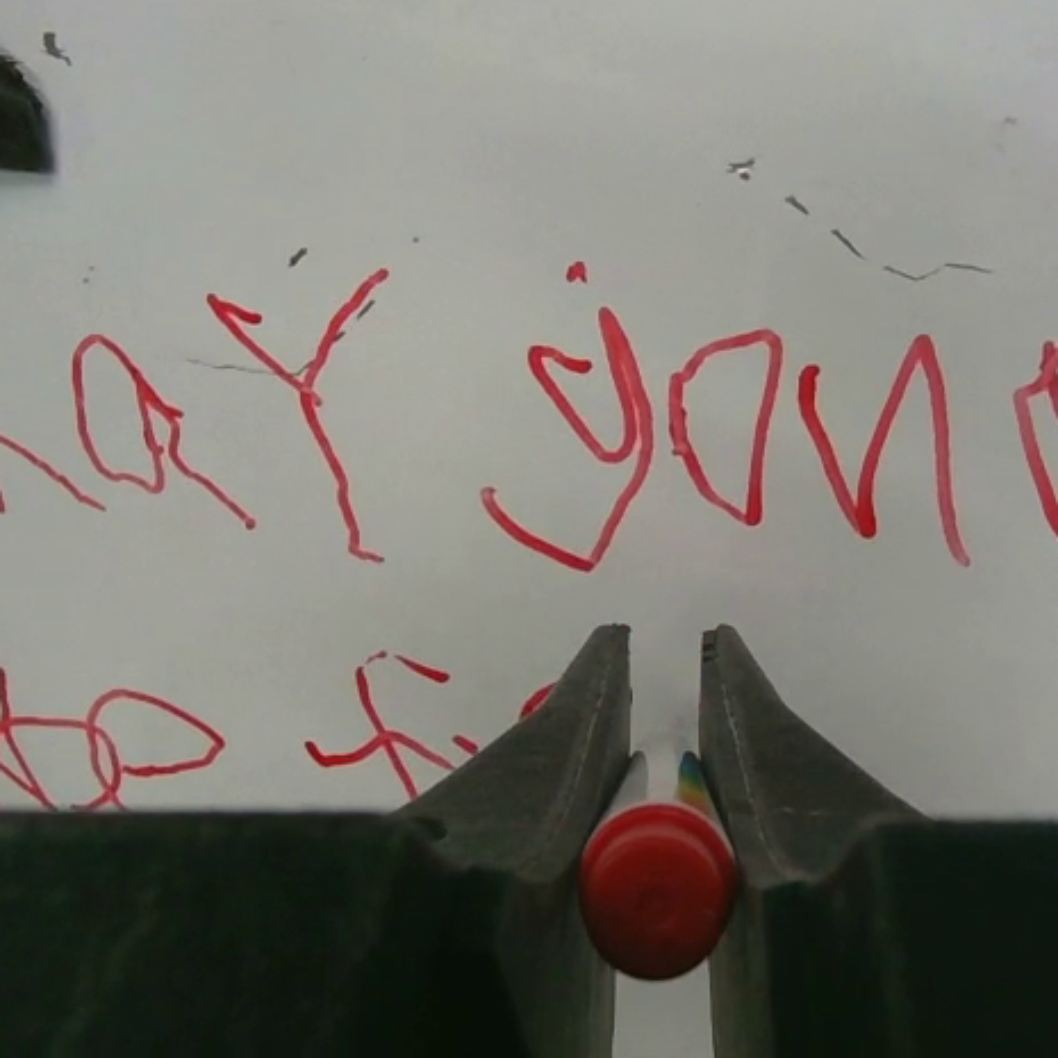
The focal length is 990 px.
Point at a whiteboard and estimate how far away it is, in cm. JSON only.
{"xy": [472, 221], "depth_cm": 15.7}
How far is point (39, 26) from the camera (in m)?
0.152
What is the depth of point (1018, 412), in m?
0.160
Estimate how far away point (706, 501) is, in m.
0.175
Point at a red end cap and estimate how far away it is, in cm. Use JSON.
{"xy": [658, 863], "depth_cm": 7.4}
